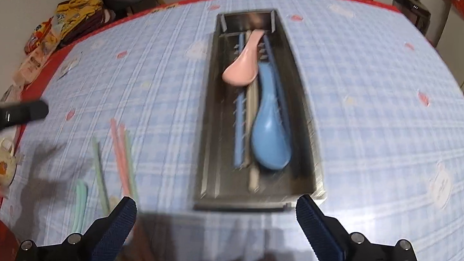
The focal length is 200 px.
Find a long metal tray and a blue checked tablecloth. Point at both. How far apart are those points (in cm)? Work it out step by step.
Long metal tray: pixel (299, 106), depth ~ 17.1 cm
Blue checked tablecloth: pixel (377, 119), depth ~ 17.6 cm
Offset in the image plane ~ 11.5 cm
Depth offset = 17.6 - 17.1 = 0.5 cm
Distance = sqrt(offset in the image plane**2 + depth offset**2) = sqrt(11.5**2 + 0.5**2) = 11.5 cm
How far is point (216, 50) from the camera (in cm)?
23.2
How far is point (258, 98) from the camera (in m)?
0.218
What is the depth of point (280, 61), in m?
0.239
